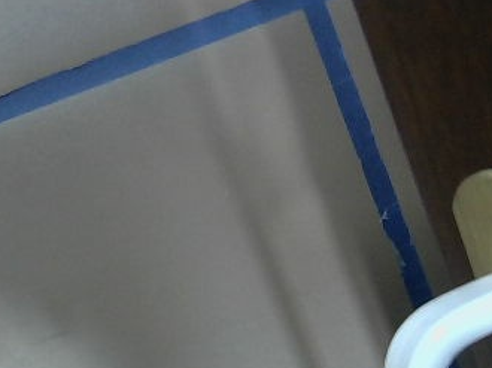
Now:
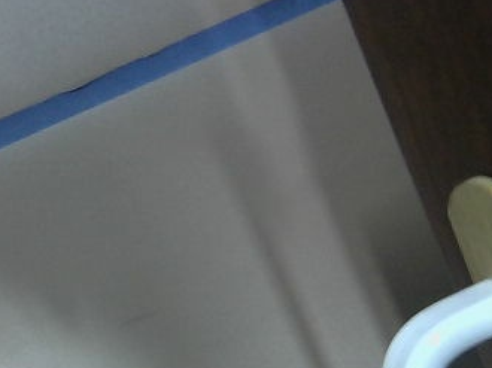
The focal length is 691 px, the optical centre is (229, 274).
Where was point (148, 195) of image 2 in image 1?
[67, 210]
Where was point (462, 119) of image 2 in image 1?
moved
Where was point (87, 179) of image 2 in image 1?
[3, 190]
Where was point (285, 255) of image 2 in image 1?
[208, 275]
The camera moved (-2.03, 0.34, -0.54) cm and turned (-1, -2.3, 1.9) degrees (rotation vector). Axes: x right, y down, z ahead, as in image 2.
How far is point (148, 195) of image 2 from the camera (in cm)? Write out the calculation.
Match in image 1: (67, 210)
Lens distortion: small
With the camera's turn undone = (67, 210) rotated by (1, 2.3, -1.9) degrees = (94, 203)
Shift in x = 94 − 148 = -54 px
Pixels from centre = 94 − 229 = -135 px
Depth = (focal length × move right − pixels from centre × move ahead) / shift = (691 × (-2.03) − (-135) × (-0.54)) / (-54) = (-1402.73 − 72.9) / (-54) = -1475.63 / (-54) = 27.3 cm
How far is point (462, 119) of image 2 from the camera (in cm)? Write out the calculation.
Match in image 1: it moved, so can't triangulate
Estimated depth ≈ 15.6 cm
